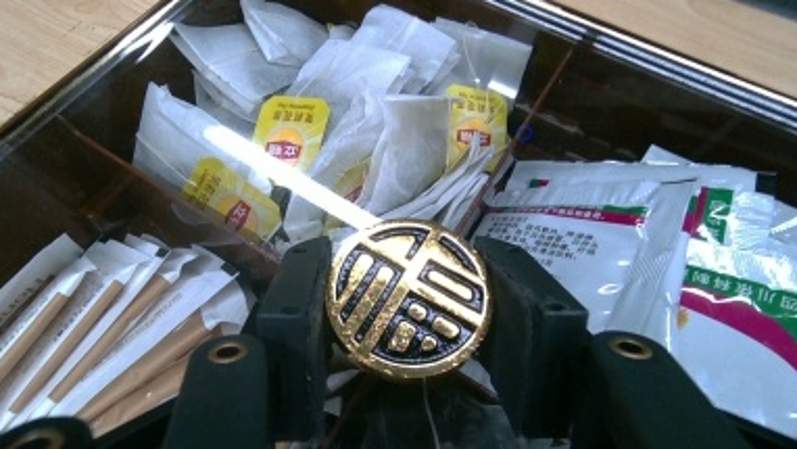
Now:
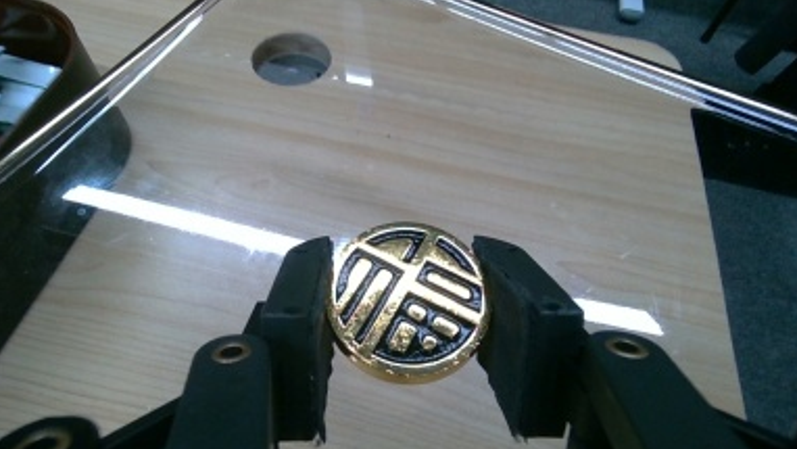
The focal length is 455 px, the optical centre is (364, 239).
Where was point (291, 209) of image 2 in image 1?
out of view
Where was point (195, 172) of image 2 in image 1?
out of view
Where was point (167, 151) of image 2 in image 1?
out of view
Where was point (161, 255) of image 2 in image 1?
out of view
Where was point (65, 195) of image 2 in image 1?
out of view
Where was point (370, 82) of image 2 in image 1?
out of view
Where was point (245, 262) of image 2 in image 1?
out of view
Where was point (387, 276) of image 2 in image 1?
moved
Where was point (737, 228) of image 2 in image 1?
out of view
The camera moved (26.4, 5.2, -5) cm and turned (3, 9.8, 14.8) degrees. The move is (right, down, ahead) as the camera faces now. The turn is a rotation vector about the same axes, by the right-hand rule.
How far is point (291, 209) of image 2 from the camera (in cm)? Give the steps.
Same point in image 1: out of view, so can't triangulate
Depth: about 23.3 cm
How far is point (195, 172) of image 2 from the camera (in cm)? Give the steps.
Same point in image 1: out of view, so can't triangulate
Depth: about 24.2 cm
